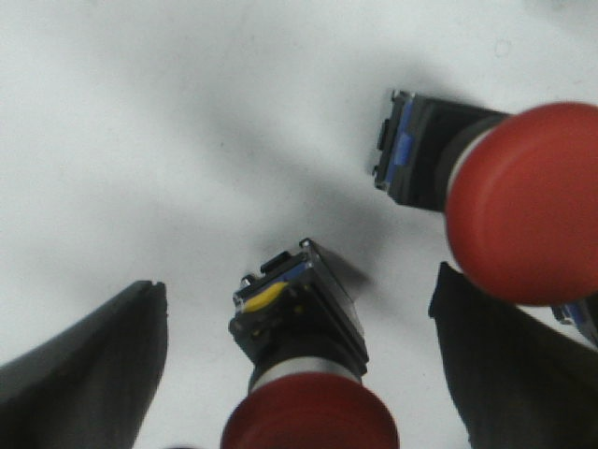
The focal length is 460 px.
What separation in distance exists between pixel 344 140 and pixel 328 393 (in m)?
0.09

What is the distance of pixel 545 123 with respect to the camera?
8.1 centimetres

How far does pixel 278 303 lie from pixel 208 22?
8.8 cm

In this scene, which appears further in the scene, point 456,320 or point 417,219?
point 417,219

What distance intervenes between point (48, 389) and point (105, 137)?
101 millimetres

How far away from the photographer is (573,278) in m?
0.09

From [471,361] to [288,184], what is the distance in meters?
0.08

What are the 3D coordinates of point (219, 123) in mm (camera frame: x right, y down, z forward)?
(-27, -27, 152)

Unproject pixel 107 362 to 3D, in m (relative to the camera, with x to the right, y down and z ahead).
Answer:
(-0.035, 0.029, 0.085)

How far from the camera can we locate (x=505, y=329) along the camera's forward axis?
89 millimetres

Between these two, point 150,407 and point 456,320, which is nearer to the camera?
point 456,320

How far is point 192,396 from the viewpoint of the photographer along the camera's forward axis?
0.594 ft

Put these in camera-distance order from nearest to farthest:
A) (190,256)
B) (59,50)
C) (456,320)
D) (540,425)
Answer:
(540,425)
(456,320)
(59,50)
(190,256)

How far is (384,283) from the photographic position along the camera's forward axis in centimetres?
17.1

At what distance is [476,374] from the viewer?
10.0 cm

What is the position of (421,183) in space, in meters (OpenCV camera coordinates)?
(0.033, -0.006, 0.126)

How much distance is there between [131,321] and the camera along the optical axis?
9.6 cm

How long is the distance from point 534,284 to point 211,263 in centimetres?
10.9

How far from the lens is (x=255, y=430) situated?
9.3 centimetres

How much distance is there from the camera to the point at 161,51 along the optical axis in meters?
0.14

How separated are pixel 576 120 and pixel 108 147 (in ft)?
0.43

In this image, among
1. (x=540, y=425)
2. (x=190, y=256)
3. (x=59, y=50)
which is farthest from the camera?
(x=190, y=256)

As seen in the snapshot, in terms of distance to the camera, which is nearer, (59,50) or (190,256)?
(59,50)
